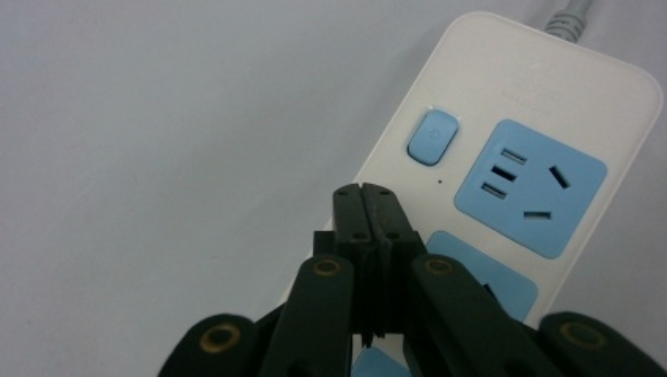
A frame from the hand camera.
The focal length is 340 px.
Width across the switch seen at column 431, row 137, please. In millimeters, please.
12 millimeters
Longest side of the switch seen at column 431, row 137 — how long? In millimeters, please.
18 millimeters
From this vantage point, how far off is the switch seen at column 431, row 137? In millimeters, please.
113 millimeters
